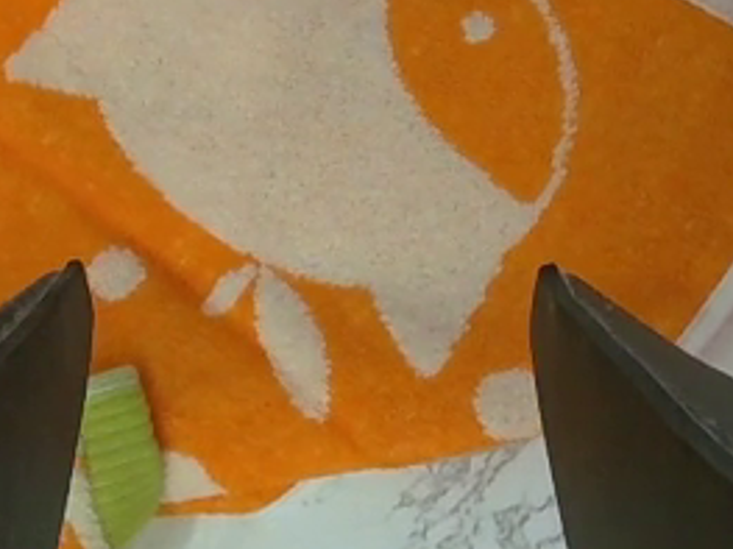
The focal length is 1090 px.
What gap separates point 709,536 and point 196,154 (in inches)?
9.23

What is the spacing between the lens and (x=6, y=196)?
0.320 metres

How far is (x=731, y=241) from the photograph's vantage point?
0.265 m

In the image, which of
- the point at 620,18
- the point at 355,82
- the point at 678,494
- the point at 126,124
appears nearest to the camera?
the point at 678,494

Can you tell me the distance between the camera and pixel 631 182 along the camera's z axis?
0.269 m

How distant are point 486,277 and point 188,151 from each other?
90 mm

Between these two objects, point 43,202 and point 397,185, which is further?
point 43,202

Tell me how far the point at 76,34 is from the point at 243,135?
60 millimetres

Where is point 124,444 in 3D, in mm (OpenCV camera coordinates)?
(-64, 45, 294)

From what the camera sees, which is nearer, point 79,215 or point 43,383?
point 43,383

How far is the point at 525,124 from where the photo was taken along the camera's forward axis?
274 mm

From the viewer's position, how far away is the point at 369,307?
29.4 centimetres

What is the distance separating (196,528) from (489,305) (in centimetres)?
11.1

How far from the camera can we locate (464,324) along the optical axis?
0.286 meters

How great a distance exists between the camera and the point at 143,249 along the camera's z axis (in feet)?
1.017

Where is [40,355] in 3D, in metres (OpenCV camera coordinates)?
(-0.037, 0.009, 0.124)

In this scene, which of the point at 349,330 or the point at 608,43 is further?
the point at 349,330

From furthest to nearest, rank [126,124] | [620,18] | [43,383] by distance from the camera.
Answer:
1. [126,124]
2. [620,18]
3. [43,383]

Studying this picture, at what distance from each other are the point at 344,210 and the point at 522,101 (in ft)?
0.183

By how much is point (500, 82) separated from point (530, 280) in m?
0.051

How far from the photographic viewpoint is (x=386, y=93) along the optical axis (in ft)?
0.933

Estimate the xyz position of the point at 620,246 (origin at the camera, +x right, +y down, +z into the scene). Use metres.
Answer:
(0.062, -0.007, 0.272)

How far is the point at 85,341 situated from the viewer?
14.9cm
